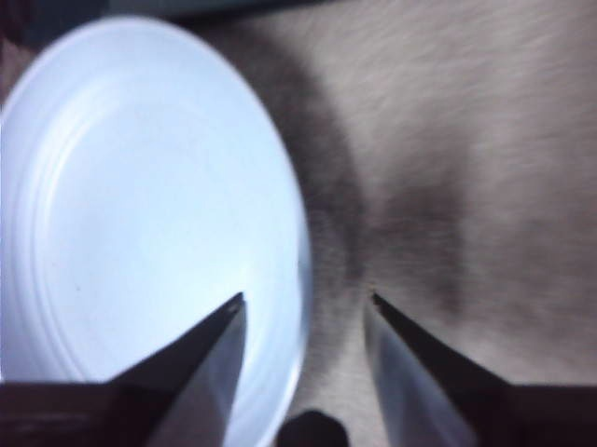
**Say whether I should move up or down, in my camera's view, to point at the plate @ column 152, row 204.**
up

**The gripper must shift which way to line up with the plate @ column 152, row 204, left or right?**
left

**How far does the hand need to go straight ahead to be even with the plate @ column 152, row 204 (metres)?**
0.078

